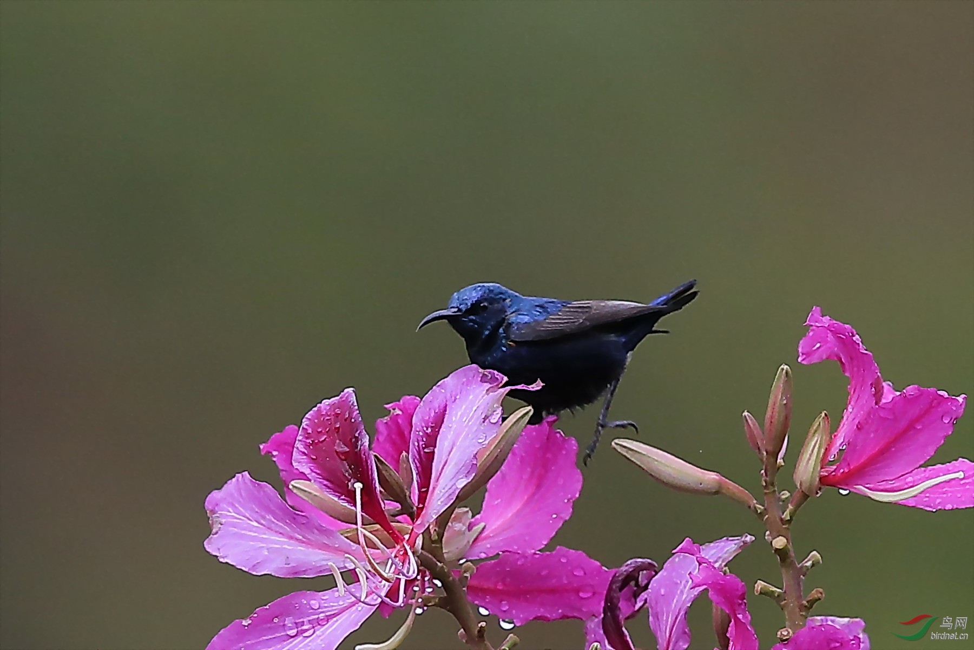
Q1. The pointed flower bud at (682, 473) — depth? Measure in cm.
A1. about 45 centimetres

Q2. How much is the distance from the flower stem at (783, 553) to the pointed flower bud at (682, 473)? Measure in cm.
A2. about 4 centimetres

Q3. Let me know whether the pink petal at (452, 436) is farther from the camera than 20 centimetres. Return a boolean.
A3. true

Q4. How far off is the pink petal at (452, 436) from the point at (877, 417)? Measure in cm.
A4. about 13 centimetres

